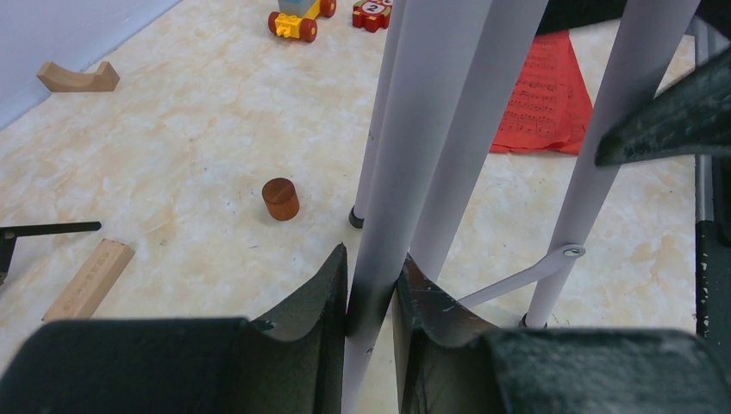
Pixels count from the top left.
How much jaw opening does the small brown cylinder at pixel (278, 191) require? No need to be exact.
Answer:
3 centimeters.
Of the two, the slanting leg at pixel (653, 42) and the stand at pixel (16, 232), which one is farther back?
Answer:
The stand.
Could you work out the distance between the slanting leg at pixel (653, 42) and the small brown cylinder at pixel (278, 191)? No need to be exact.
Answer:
29 centimeters.
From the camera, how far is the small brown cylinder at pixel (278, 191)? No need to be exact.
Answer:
33 centimeters.
